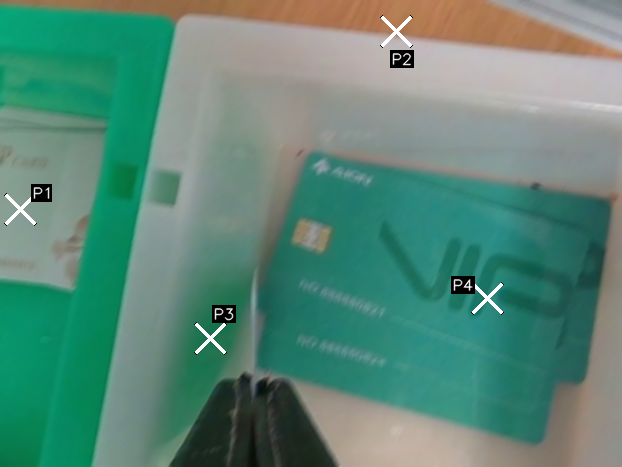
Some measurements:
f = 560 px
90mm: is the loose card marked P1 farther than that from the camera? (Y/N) Y
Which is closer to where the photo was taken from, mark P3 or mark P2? mark P3
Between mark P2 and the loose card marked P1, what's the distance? 142mm
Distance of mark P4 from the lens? 169mm
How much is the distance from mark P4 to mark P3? 83mm
